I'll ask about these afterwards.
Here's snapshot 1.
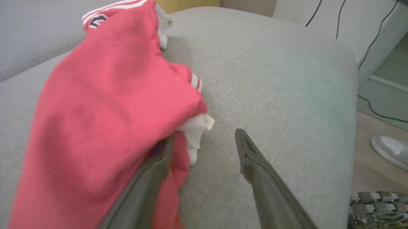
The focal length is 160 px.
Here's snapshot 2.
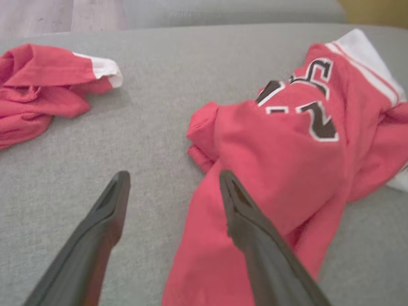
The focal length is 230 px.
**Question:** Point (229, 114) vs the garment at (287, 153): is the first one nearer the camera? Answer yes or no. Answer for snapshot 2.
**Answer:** No

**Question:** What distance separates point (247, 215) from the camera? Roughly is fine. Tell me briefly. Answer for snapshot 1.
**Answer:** From the lens, point (247, 215) is about 5 inches away.

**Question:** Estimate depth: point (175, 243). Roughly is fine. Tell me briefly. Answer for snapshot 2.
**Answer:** Measured from the camera, point (175, 243) is 6 inches away.

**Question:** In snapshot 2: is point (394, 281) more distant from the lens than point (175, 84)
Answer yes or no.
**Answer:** No

